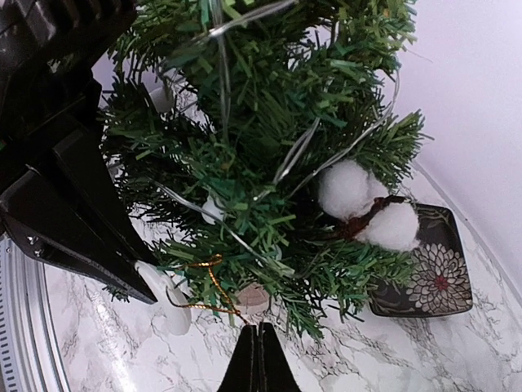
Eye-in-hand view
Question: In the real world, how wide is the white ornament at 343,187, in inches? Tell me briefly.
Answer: Approximately 1.2in.

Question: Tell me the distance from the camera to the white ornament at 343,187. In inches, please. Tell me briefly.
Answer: 6.2in, roughly.

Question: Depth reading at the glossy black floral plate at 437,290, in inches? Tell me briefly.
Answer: Roughly 13.9in from the viewpoint.

